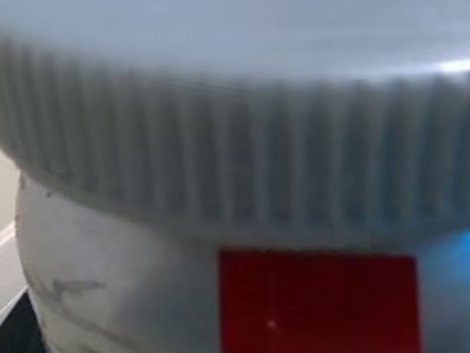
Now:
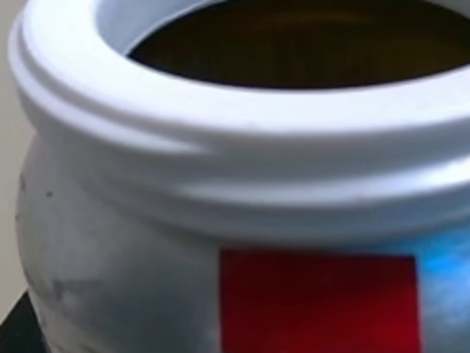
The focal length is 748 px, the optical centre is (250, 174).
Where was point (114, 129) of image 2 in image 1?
moved
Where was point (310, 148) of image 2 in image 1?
moved
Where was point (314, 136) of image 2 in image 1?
moved
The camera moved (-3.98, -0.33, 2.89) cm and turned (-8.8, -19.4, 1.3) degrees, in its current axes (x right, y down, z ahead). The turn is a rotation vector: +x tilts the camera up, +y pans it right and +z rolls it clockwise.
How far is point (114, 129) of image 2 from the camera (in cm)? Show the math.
In image 1: it moved, so can't triangulate
Estimated depth ~ 5.7 cm
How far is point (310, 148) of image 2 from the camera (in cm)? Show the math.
In image 1: it moved, so can't triangulate
Estimated depth ~ 5.4 cm
